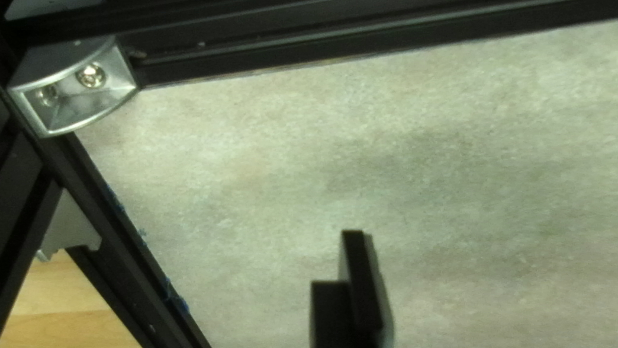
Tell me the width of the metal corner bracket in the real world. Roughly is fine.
25 mm.
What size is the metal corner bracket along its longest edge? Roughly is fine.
34 mm.
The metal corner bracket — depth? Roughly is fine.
196 mm.
